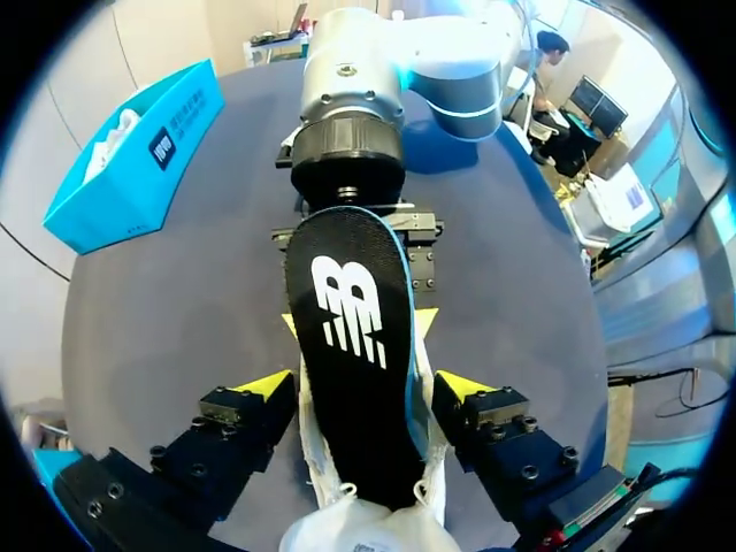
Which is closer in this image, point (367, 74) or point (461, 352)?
point (367, 74)

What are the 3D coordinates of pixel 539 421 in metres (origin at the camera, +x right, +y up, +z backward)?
(0.201, -0.162, -0.192)

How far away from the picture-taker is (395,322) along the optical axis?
10.6cm

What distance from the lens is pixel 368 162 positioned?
11.0cm

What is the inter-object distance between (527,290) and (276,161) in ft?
1.006

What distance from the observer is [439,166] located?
31.5 centimetres

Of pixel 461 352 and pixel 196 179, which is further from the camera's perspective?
pixel 196 179

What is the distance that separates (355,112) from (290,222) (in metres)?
0.150

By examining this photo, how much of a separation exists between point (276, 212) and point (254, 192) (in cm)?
5.1

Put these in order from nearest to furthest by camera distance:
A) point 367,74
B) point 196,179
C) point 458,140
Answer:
point 367,74, point 196,179, point 458,140

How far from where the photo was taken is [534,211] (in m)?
0.301

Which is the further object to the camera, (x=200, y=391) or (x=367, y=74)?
(x=200, y=391)

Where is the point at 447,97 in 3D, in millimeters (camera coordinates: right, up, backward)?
(86, 194, -191)

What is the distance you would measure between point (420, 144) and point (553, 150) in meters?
2.025

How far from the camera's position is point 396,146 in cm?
11.7

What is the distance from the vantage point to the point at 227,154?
307 millimetres

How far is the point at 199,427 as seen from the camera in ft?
0.182

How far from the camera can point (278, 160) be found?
7.36 inches

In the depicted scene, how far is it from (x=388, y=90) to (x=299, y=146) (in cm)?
10.7

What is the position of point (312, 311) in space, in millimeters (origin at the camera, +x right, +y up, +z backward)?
(-25, -14, -113)

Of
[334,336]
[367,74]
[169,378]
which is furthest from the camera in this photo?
[169,378]

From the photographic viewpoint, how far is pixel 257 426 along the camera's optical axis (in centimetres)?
6.8

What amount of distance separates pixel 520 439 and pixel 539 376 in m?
0.233
